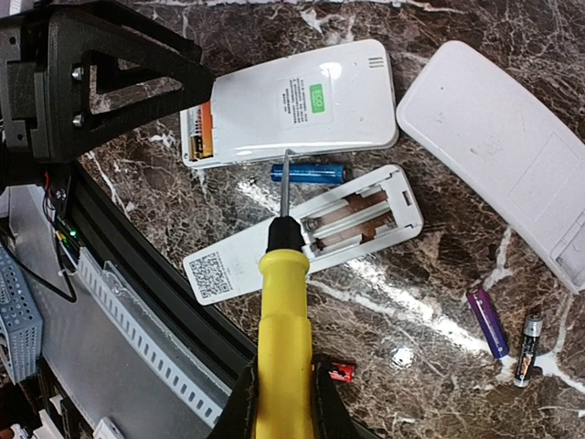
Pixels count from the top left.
[request] From the camera's point of view, is the point at (15, 279) or the point at (255, 21) farther away?
[reply] the point at (15, 279)
[request] Which one is less deep in the scene, the point at (218, 162) or the point at (106, 393)?
[reply] the point at (218, 162)
[request] Which is the far one, the point at (292, 103) or the point at (272, 276)?
[reply] the point at (292, 103)
[request] Say the depth of the point at (324, 43). No need to be exact.
[reply] 158 mm
[request] Distance from the point at (272, 276) to the point at (292, 103)? No need to be exact.
[reply] 93 mm
[request] Find the distance between the point at (106, 393) and the point at (255, 21). No need to be exact.
[reply] 477 mm
